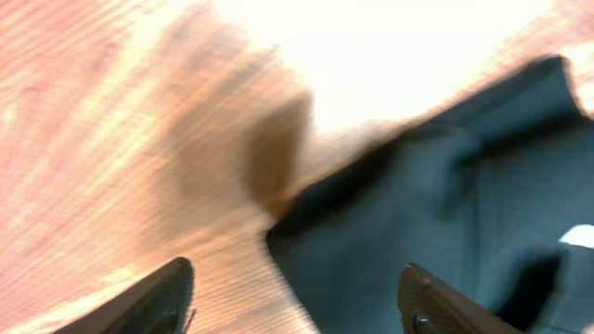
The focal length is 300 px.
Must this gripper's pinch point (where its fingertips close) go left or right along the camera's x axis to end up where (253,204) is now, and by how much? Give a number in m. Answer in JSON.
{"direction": "left", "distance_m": 0.028}

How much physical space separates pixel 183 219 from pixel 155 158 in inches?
1.70

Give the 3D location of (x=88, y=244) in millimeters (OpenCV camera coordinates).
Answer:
(-140, 51, 199)

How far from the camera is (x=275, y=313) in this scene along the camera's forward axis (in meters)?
0.22

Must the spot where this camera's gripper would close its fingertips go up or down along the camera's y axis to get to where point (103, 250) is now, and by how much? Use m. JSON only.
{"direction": "down", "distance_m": 0.022}

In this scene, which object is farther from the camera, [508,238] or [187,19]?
[508,238]

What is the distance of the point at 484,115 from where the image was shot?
0.584 ft

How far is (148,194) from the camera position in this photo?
0.618 ft

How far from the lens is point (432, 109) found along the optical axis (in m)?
0.18

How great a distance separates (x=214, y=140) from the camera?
179mm

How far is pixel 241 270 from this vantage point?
209mm

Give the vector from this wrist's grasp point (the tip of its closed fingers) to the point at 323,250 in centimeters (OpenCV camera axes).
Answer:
(1.5, 1.3, 7.6)

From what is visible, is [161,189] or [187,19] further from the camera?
[161,189]

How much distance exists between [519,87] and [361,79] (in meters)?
0.09

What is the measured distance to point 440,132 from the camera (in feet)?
0.59

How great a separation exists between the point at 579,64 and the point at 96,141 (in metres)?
0.28

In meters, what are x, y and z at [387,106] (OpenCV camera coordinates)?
(0.052, -0.036, 0.175)

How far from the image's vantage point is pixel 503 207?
0.609ft

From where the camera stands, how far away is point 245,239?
0.661 feet

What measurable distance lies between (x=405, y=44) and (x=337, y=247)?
11.9cm

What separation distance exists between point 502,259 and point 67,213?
11.21 inches

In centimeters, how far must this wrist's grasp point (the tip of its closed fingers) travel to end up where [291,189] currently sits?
9.7

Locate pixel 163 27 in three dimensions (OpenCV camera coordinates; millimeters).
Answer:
(-71, -74, 158)

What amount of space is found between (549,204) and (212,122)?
210mm

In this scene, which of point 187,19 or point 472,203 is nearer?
point 187,19
